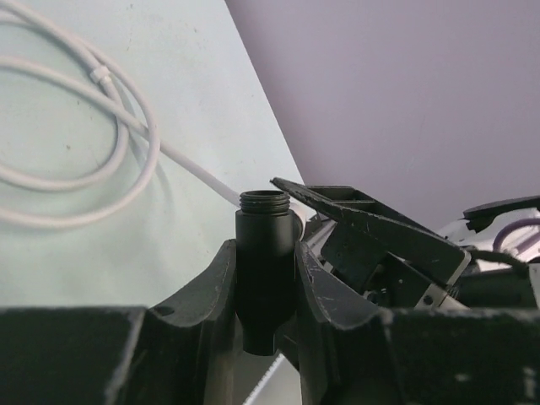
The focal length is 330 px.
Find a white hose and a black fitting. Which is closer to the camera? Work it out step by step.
White hose: pixel (99, 67), depth ~ 44.0 cm
Black fitting: pixel (265, 303), depth ~ 12.6 cm
Compare the depths: 12.6 < 44.0
Answer: black fitting
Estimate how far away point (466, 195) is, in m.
0.724
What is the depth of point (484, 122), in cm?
67.4
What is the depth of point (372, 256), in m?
0.246
